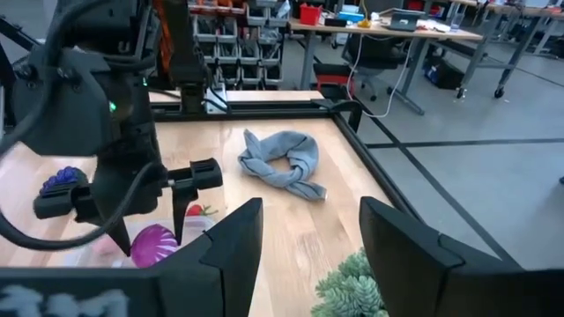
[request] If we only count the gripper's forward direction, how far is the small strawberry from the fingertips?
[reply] 30.3cm
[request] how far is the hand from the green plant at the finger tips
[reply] 18.0cm
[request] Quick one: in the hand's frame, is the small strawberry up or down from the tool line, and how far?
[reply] 18.1cm down
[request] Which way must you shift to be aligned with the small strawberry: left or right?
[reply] left
